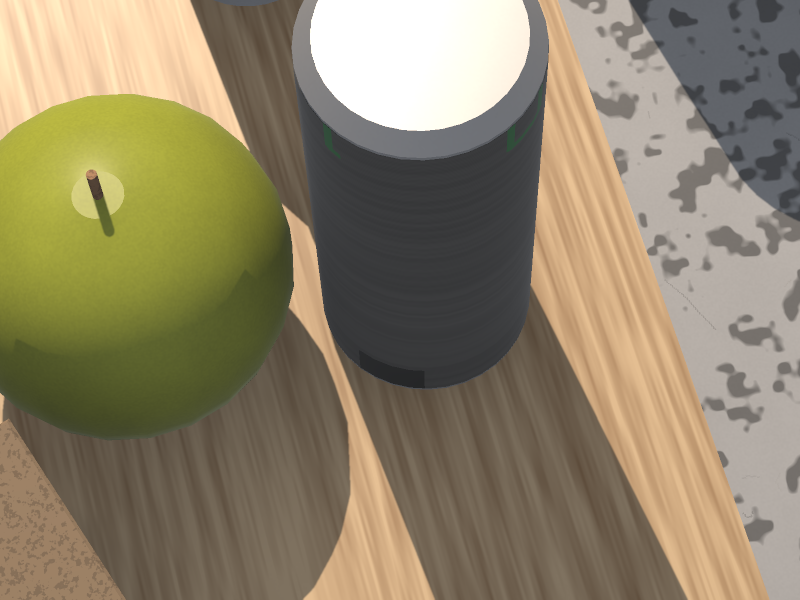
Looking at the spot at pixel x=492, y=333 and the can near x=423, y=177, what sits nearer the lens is the can near x=423, y=177.
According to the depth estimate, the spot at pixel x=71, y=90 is sixty-one centimetres from the camera.
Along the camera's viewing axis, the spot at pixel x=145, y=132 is fifty-two centimetres out.
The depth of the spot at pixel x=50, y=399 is fifty-two centimetres.
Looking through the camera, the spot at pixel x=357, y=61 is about forty-six centimetres away.
